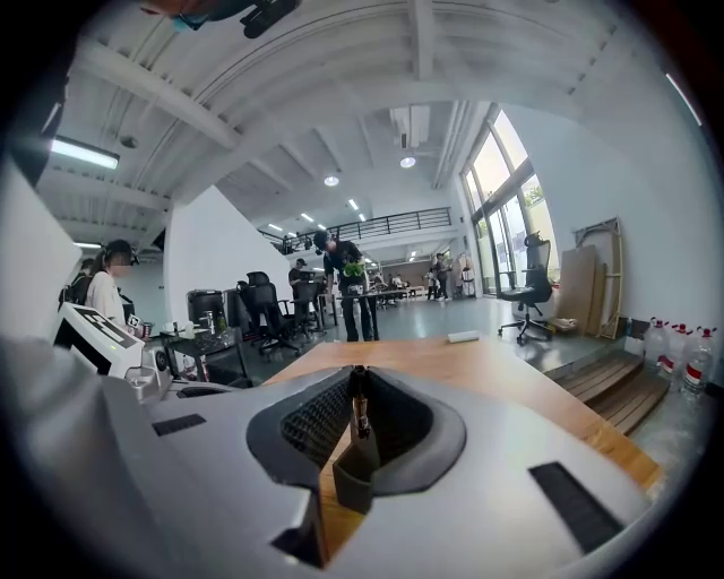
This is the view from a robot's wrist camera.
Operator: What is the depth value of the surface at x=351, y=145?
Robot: 4.640 m.
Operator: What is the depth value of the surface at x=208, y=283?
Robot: 2.590 m.
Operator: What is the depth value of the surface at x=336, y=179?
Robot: 5.410 m.
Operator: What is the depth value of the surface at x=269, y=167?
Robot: 4.904 m.
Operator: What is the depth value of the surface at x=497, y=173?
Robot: 2.887 m.
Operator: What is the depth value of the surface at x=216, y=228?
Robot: 2.892 m.
